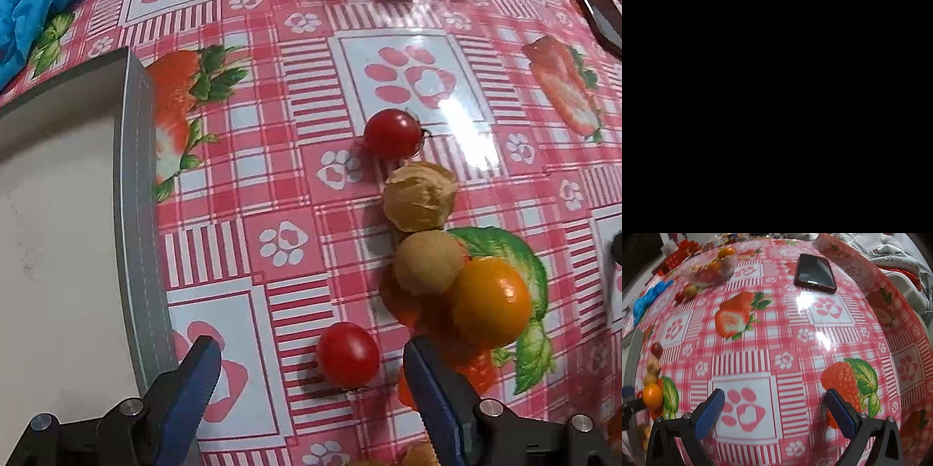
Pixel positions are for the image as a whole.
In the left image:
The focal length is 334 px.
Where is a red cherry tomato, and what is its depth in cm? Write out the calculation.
Location: (348, 354)
Edge pixels: (320, 370), (375, 342)
Span in the image = sqrt((375 - 320)^2 + (370 - 342)^2) = 62 px
True span: about 2.3 cm
Depth = focal length * true span / span in the image = 334 * 2.3 / 62 = 12.4 cm
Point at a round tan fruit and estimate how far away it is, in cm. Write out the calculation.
Location: (427, 261)
Edge pixels: (408, 292), (446, 232)
Span in the image = sqrt((446 - 408)^2 + (292 - 232)^2) = 71 px
True span: about 2.7 cm
Depth = focal length * true span / span in the image = 334 * 2.7 / 71 = 12.7 cm
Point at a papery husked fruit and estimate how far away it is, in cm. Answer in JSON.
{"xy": [419, 197], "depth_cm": 11.5}
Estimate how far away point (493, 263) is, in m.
0.110
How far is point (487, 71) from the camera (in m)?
0.152
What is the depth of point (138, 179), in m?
0.116
